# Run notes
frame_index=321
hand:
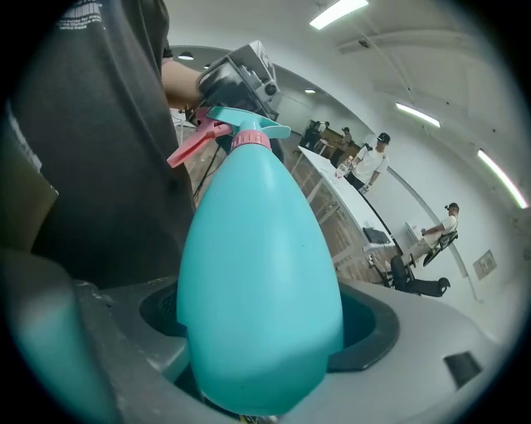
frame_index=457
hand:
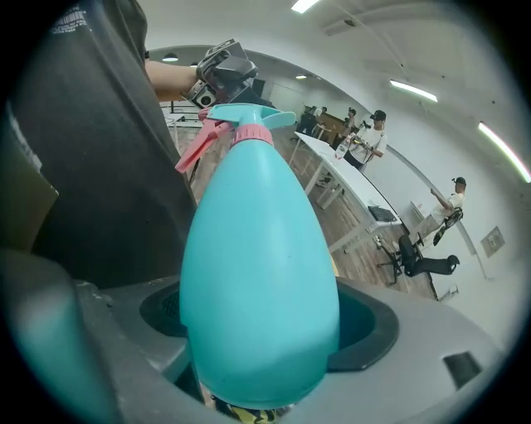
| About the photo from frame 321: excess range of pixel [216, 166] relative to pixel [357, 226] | 1.27m |
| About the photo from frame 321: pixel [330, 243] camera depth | 1.90m |
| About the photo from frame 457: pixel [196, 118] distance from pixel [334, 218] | 4.36m |
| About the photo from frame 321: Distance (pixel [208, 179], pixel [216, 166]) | 0.45m |
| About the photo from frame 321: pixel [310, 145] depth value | 4.05m |
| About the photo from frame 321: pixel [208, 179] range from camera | 1.84m |
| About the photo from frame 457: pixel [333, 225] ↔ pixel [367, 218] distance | 1.14m |
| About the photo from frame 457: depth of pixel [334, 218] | 2.01m |
